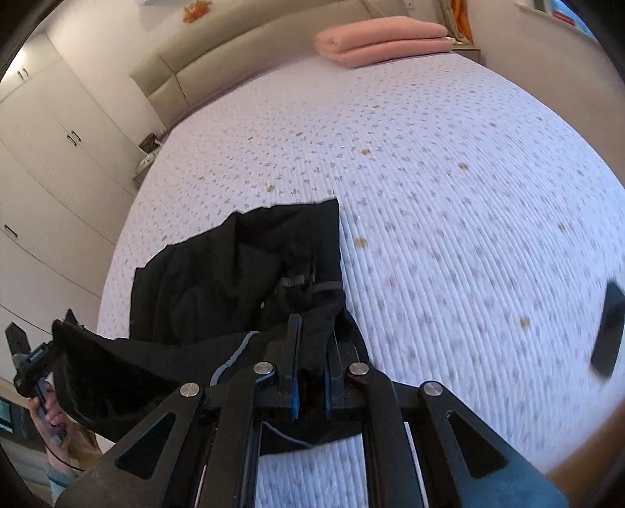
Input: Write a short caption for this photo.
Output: Gripper handling a black garment on a bed
Input: What is the range offset of point 422,83 behind point 420,395, in centimetres? No need to be exact. Digits only.
Output: 52
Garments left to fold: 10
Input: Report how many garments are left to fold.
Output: There are 10 garments left to fold.
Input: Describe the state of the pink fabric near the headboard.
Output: neatly folded
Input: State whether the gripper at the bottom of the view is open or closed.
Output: The gripper looks closed, or nearly so, on the black fabric.
Input: How far does the jacket at pixel 234,274 lie from the point of view of this shot, in centimetres? No need to be exact. Digits only.
Output: 32
